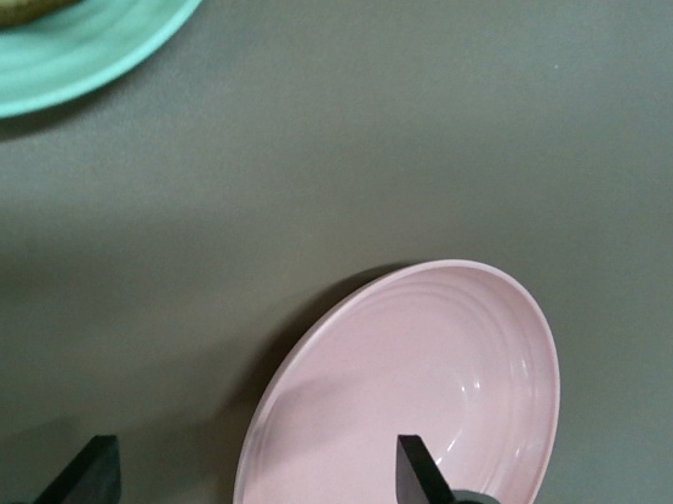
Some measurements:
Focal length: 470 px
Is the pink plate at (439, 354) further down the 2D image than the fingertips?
No.
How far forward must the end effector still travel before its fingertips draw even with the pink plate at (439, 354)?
Around 8.4 centimeters to go.
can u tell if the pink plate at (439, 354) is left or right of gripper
right
